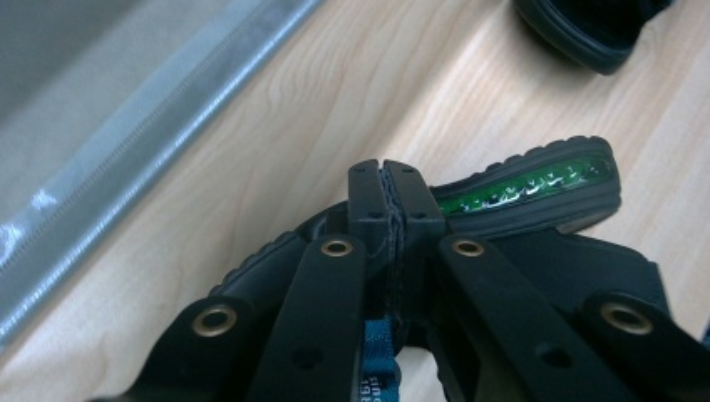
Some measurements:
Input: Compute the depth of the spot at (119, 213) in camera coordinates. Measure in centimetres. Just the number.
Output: 18.3
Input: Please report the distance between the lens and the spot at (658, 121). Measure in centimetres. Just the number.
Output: 23.3
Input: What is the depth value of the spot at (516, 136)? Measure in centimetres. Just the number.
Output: 21.9
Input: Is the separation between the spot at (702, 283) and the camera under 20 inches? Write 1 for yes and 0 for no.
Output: 1
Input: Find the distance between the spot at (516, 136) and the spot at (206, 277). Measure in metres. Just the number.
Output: 0.193
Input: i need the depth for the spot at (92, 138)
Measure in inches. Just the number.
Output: 7.5
